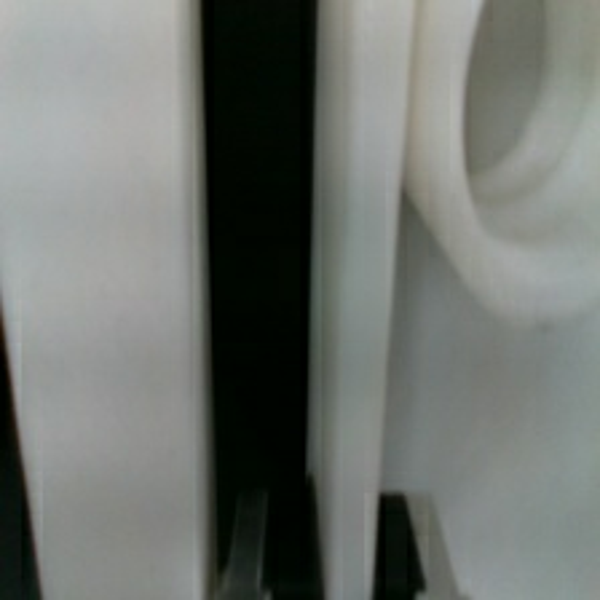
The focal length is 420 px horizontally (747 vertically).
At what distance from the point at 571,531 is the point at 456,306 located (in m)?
0.064

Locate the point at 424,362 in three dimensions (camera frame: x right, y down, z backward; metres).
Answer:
(0.021, 0.007, -0.073)

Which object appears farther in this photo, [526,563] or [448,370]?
[526,563]

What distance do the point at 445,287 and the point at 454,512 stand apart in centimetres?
2.5

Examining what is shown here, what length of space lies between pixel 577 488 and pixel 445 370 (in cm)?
5.6

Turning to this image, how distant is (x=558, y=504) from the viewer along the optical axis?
0.105 meters

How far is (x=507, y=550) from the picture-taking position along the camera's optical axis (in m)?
0.104

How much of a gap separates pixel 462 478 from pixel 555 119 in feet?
0.141

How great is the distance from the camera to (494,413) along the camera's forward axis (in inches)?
2.98

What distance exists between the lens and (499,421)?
2.99 inches

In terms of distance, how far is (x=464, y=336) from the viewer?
7.2 centimetres

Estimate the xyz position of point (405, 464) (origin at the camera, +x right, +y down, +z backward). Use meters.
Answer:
(0.018, 0.017, -0.076)

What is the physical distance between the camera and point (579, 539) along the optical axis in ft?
0.355

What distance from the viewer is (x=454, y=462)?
0.252 feet

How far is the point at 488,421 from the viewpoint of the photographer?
76 millimetres

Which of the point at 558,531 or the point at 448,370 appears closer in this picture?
the point at 448,370

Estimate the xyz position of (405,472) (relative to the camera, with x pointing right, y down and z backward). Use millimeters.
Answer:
(18, 18, -76)

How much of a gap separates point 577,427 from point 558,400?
0.059ft

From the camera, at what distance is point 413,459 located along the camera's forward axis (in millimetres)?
76
